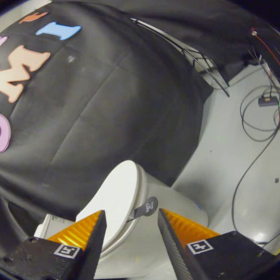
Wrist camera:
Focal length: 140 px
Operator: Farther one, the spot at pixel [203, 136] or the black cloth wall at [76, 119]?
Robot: The spot at pixel [203, 136].
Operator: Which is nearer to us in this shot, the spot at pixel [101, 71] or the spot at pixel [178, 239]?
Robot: The spot at pixel [178, 239].
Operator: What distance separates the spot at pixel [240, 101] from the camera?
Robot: ~59.4 centimetres.
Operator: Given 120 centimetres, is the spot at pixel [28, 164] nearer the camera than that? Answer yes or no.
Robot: Yes.
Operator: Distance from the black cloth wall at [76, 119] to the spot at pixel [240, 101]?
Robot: ~85.0 centimetres.
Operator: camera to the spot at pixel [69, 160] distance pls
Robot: ~62.9 centimetres.
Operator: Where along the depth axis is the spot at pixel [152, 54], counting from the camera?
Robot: ~57.5 centimetres.
